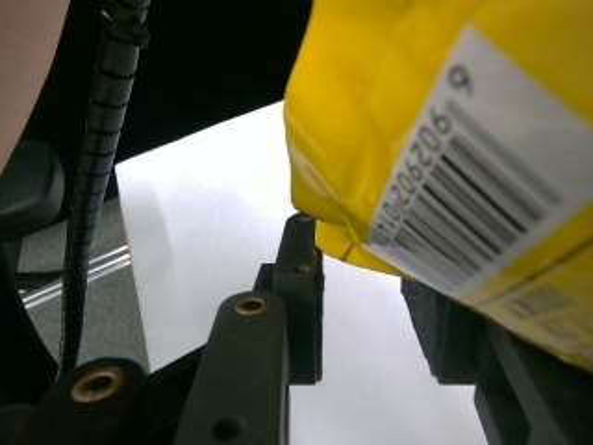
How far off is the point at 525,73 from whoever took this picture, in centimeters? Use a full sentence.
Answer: The point at 525,73 is at a depth of 3.7 cm.
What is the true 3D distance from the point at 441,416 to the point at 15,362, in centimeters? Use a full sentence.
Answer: distance from the point at 441,416 to the point at 15,362 is roughly 31.6 cm
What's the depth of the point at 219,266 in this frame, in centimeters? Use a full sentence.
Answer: In camera coordinates, the point at 219,266 has a depth of 28.3 cm.
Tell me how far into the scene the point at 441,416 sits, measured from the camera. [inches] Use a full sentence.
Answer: From the lens, the point at 441,416 is about 7.5 in away.
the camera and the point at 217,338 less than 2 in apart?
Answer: nope
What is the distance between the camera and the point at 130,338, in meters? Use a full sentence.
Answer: The point at 130,338 sits 1.031 m from the camera.
